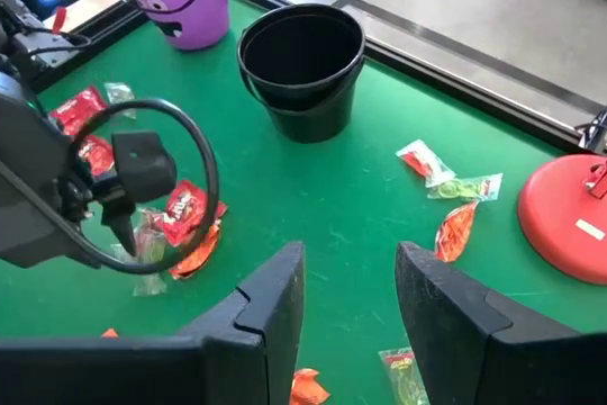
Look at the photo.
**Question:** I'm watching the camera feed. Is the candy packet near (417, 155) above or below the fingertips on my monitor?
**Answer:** above

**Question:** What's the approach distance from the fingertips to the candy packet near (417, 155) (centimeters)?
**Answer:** about 35.1 centimeters

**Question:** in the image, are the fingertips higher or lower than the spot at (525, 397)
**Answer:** higher

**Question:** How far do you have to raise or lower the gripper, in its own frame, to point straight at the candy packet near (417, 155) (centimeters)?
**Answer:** down 5.2 centimeters

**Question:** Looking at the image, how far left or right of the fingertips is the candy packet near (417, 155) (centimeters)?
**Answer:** right 10.4 centimeters

